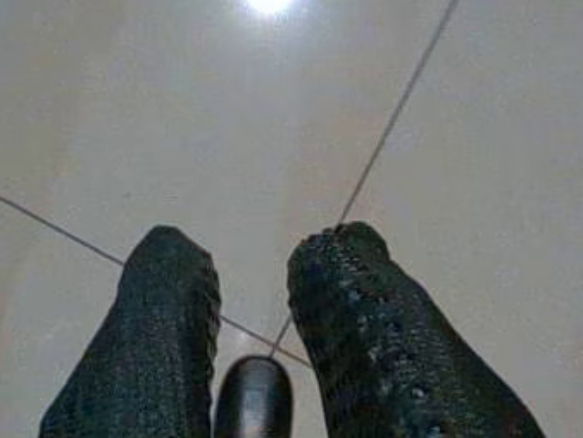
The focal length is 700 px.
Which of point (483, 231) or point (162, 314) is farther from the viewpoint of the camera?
point (483, 231)

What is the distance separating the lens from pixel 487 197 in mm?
682

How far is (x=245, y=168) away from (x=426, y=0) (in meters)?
0.239

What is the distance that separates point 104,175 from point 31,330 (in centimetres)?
16.3

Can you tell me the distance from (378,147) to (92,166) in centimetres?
27.6

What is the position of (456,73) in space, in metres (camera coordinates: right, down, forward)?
(0.156, -0.140, 0.685)

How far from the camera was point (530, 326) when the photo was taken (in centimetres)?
67.5

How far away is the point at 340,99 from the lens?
67.6 cm

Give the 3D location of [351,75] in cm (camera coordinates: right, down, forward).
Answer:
(5.6, -13.9, 67.8)

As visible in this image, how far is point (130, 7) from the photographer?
0.671 meters

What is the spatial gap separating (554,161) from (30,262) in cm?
50.8

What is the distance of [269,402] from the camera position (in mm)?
637

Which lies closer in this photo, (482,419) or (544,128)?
(482,419)

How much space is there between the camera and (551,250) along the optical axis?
2.231ft

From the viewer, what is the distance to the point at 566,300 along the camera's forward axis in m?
0.677

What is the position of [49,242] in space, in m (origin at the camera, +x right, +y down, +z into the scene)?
(-0.234, 0.023, 0.655)

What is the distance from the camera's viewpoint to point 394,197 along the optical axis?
0.680 metres

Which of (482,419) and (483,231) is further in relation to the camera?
(483,231)

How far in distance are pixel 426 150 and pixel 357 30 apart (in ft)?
0.439

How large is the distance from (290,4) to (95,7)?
0.192 metres

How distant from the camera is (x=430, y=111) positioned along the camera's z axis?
683 millimetres
